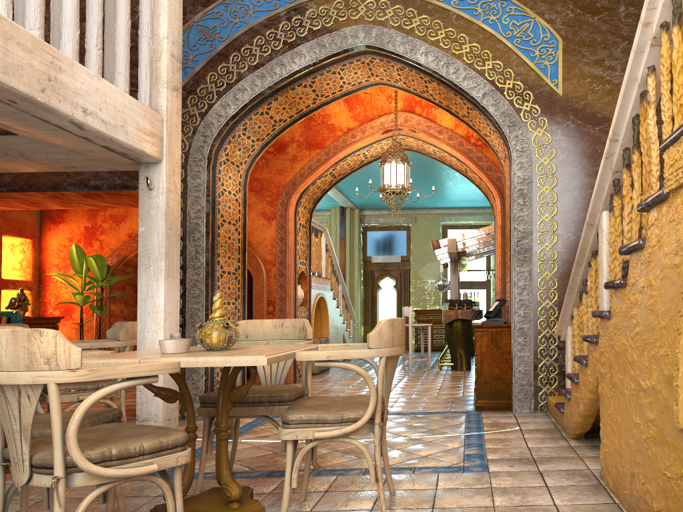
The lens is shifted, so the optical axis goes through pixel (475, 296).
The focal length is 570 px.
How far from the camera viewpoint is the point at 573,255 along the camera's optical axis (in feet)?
22.3

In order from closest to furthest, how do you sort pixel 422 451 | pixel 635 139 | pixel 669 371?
pixel 669 371 → pixel 635 139 → pixel 422 451

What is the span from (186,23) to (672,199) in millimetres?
6696

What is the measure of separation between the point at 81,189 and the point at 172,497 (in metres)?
5.76

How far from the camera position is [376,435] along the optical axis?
10.4ft

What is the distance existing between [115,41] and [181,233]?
2.92 meters

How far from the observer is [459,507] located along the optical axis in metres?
3.50

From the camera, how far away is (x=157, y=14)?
183 inches

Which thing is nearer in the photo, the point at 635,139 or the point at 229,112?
the point at 635,139

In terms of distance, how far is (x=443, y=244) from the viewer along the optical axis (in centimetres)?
1122

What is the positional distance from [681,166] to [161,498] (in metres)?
3.75

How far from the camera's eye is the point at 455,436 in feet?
17.9

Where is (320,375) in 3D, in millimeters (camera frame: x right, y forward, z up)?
(-3092, 11213, -1546)

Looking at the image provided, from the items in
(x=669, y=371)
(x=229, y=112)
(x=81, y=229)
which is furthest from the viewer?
(x=81, y=229)

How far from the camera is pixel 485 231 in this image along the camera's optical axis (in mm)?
11238

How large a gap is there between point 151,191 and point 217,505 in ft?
9.02

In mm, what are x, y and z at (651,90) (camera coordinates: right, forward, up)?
(936, 3141, 1142)

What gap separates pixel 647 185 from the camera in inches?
128

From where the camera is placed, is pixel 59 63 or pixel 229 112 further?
pixel 229 112

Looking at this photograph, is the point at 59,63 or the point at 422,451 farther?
the point at 422,451

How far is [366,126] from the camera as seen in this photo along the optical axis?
9889 mm

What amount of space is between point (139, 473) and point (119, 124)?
9.27ft

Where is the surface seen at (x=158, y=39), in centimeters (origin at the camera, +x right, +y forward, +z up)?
(-266, 465, 211)
